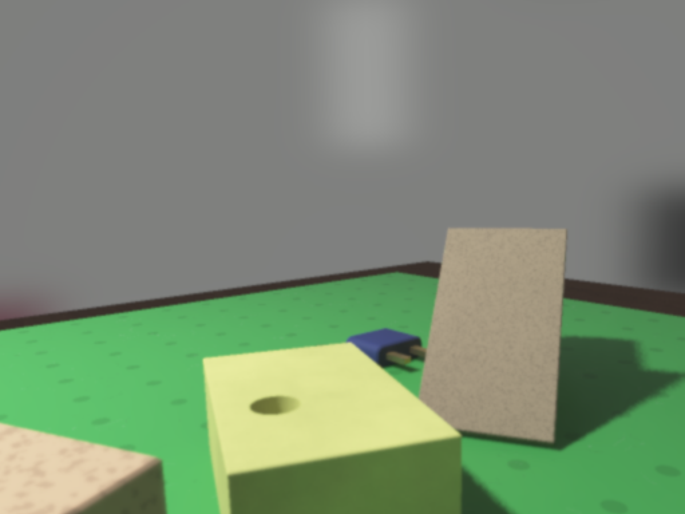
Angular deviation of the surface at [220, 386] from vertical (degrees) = 90
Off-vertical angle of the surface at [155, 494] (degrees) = 0
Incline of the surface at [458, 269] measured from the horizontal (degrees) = 50
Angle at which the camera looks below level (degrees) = 7
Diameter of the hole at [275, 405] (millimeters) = 19
